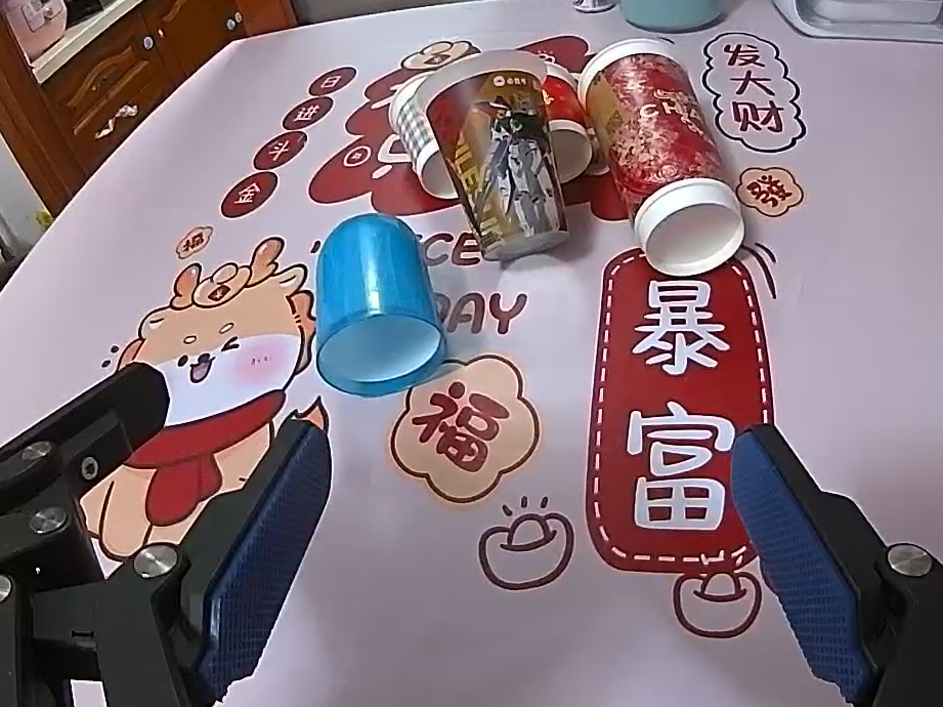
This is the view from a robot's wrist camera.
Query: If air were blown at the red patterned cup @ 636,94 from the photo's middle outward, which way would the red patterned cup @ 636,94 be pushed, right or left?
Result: right
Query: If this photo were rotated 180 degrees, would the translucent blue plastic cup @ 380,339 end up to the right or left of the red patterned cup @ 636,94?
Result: right
